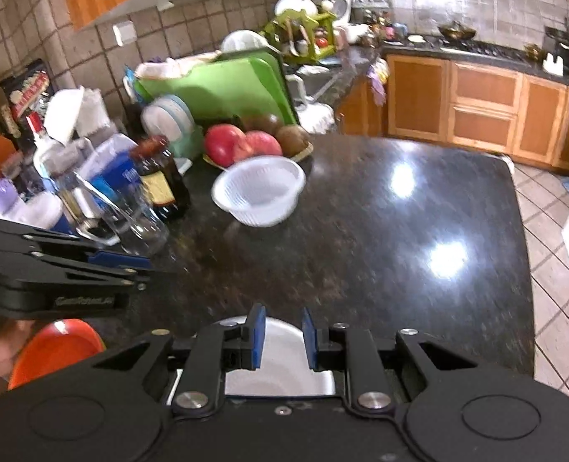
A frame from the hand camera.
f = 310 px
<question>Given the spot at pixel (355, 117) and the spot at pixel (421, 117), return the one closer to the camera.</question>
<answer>spot at pixel (355, 117)</answer>
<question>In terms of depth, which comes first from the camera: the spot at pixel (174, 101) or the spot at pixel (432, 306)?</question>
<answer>spot at pixel (432, 306)</answer>
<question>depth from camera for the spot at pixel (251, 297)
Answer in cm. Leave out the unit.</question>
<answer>36.5</answer>
